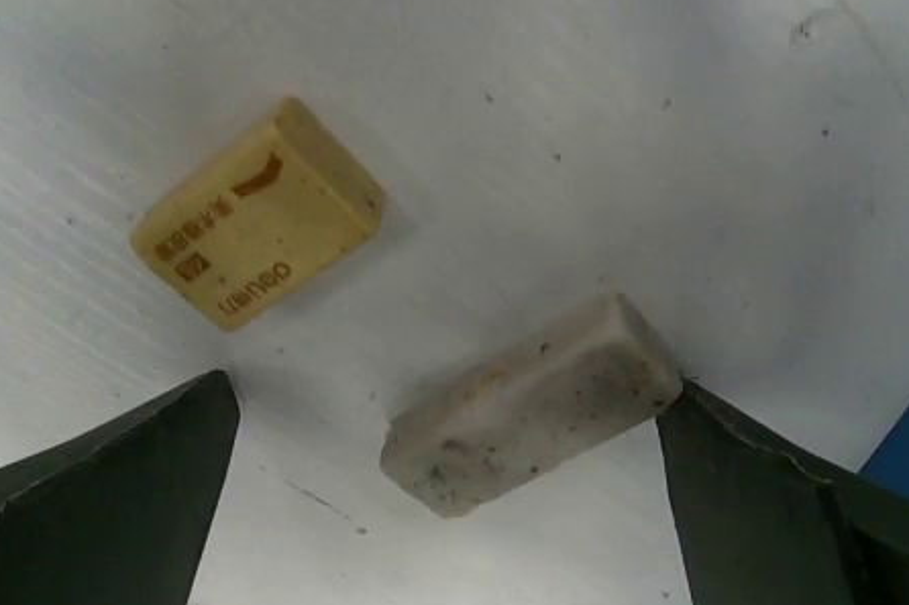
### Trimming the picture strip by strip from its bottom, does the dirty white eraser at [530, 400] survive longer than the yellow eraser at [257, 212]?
no

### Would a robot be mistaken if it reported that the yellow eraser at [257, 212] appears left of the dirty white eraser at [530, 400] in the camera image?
no

